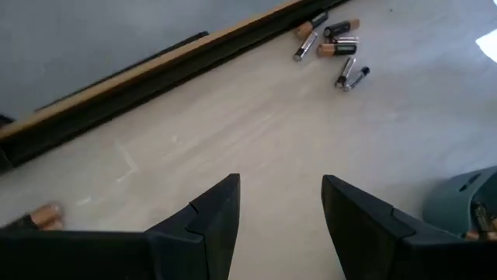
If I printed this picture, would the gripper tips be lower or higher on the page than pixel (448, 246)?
In the picture, the gripper tips appear higher than pixel (448, 246).
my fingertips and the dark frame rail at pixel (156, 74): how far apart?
My estimate: 7.7 inches.
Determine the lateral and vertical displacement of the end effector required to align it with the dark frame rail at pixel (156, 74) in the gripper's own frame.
The gripper should go 4.1 inches left and 1.3 inches up.
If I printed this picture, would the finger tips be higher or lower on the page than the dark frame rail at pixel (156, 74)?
In the picture, the finger tips appear lower than the dark frame rail at pixel (156, 74).
